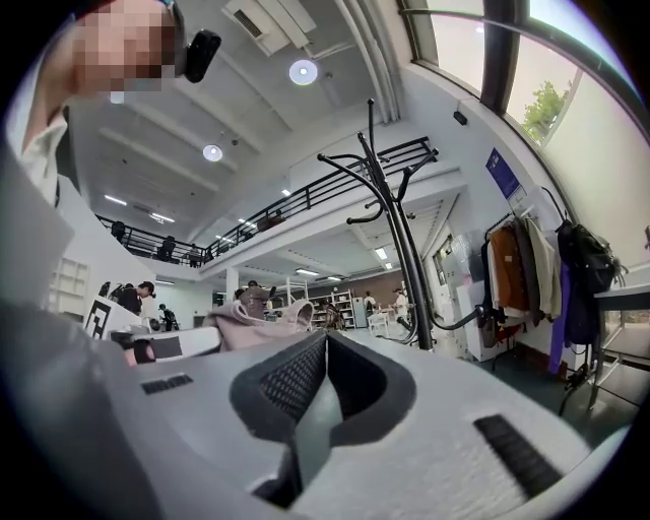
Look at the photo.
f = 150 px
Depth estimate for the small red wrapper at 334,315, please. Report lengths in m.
not found
